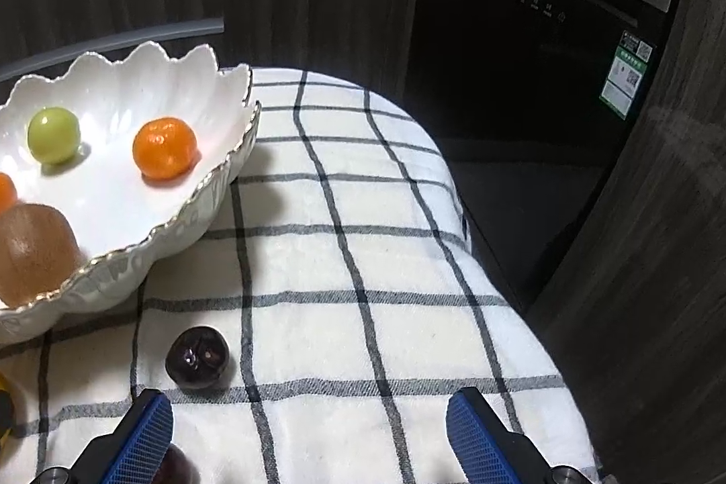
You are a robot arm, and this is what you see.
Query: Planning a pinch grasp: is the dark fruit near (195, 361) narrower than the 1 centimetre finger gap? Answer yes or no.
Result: no
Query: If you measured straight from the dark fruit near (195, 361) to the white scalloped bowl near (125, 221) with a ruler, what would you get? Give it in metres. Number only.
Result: 0.127
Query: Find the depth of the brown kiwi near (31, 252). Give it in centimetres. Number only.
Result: 17.6
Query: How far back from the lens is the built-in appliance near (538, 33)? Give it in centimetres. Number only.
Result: 39.0
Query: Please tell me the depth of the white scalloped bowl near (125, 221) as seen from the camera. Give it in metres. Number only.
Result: 0.249
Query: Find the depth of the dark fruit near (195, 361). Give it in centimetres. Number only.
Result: 17.2
